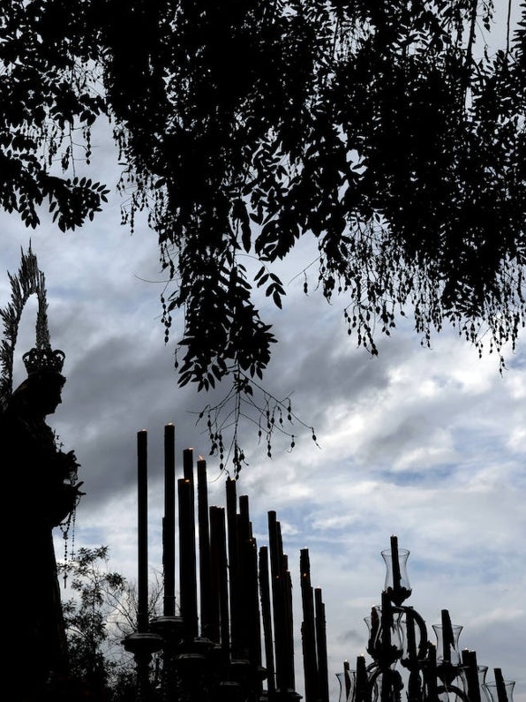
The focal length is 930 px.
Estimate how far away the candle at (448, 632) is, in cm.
600.8
